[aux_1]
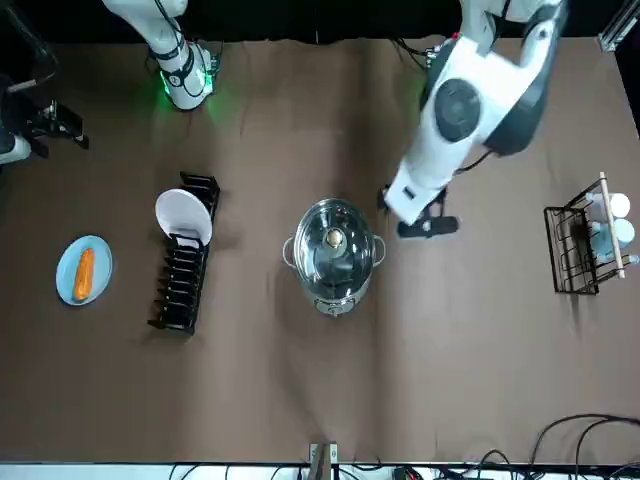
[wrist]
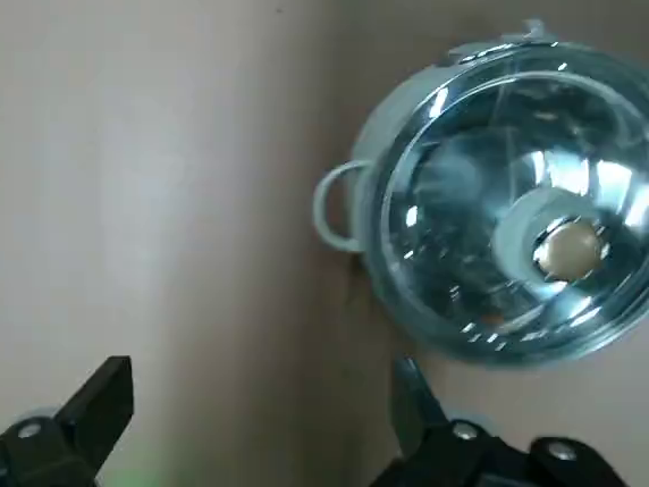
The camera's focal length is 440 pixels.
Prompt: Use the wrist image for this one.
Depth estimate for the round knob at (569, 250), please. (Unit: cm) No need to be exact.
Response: 25 centimeters

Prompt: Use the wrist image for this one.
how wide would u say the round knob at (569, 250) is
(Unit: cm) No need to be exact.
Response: 4 centimeters

